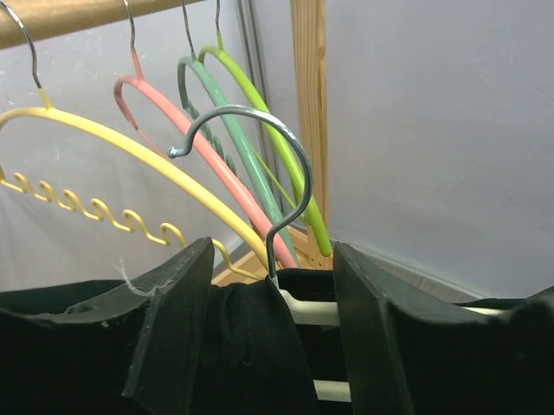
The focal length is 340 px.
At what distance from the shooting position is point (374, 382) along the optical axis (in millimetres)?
86

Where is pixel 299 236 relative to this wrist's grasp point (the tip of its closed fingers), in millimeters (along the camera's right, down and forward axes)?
(51, 45, 620)

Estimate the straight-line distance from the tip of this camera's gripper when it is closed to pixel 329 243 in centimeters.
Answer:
15.1

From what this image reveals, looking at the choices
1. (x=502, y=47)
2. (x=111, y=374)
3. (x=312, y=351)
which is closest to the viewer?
(x=111, y=374)

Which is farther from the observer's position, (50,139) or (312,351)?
(50,139)

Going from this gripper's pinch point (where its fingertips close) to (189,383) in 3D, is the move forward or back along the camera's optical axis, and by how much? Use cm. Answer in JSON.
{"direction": "back", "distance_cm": 3.9}

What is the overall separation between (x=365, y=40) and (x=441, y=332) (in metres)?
0.615

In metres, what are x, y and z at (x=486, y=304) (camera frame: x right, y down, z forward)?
(0.088, 0.040, 0.141)

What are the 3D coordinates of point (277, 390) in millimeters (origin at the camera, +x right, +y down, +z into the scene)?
(0, 70, 130)

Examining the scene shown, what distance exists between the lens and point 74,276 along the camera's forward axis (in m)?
0.568

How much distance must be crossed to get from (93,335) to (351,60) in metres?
0.646

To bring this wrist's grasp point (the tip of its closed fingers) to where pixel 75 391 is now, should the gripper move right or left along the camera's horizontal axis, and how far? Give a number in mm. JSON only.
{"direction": "left", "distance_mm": 30}

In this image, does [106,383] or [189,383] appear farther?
[189,383]

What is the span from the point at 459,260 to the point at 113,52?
2.418 ft

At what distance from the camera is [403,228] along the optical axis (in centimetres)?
74.1

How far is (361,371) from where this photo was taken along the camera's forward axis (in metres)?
0.098

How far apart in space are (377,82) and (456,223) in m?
0.308

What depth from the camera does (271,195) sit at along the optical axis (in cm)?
26.1

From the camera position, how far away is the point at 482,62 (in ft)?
1.589

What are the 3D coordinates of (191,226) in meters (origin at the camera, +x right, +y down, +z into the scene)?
(-0.188, 0.037, 0.744)

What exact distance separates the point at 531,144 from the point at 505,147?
0.035 meters

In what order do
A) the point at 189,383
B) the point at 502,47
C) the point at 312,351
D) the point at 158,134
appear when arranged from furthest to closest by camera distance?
the point at 158,134, the point at 502,47, the point at 312,351, the point at 189,383

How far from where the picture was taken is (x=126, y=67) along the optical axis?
1.755 feet

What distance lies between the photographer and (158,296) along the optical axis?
0.273 ft

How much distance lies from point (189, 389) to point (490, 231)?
0.659 metres

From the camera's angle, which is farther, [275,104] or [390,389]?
[275,104]

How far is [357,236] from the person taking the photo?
0.845 metres
